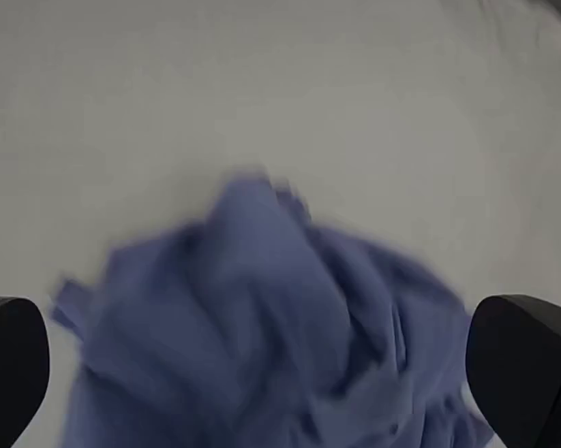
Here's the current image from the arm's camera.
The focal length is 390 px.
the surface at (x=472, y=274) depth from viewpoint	318 mm
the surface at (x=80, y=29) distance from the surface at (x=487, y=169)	498 mm
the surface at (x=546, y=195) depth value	380 mm
